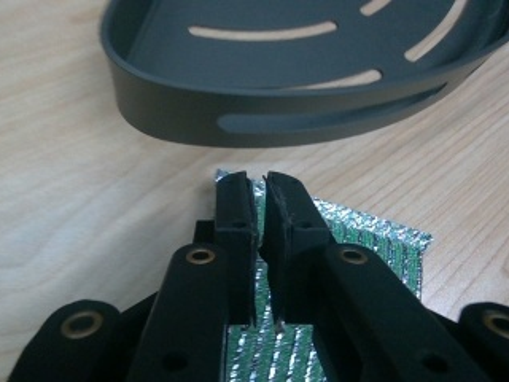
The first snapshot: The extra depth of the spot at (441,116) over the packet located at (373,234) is 1.9 in.
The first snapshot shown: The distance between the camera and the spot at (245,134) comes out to 6.1 in.
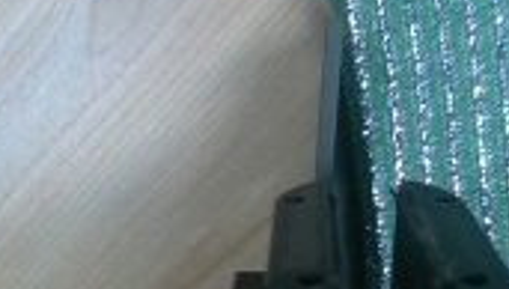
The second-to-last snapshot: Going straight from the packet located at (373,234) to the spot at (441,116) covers 3.6 in.
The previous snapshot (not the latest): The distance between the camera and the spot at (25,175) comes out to 5.5 in.
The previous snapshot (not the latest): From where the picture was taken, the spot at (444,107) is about 7.8 in away.
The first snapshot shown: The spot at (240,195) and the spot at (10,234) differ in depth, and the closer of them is the spot at (240,195).
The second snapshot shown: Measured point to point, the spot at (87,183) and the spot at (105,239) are 0.6 in apart.
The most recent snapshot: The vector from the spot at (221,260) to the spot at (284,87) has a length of 1.8 in.
